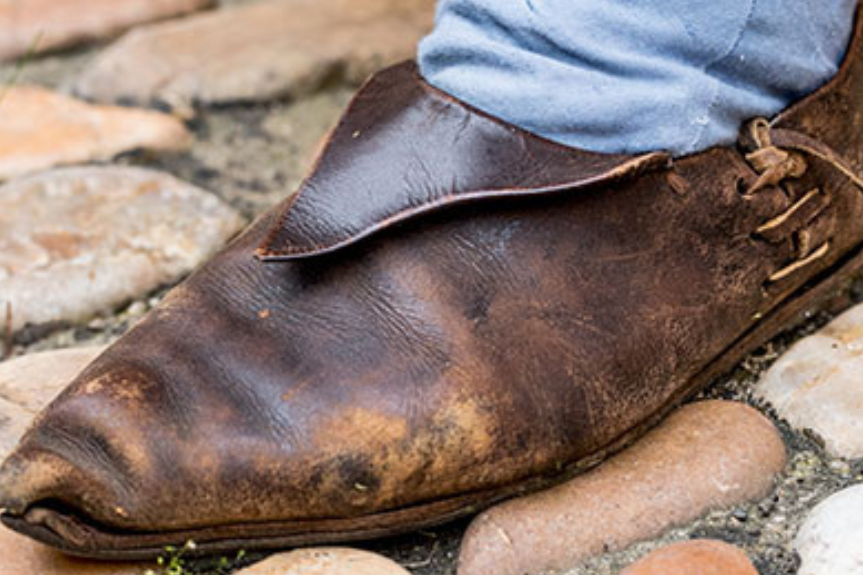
How far is the shoe tongue near (422, 165) from where the picture was taken? Tell me briefly. -> The shoe tongue near (422, 165) lies at roughly 71.2 cm from the camera.
From where this photo was taken, how far away is the pointed toe shoe near (455, 323)? Tell me briefly. -> Along the camera's viewing axis, the pointed toe shoe near (455, 323) is 70.9 cm out.
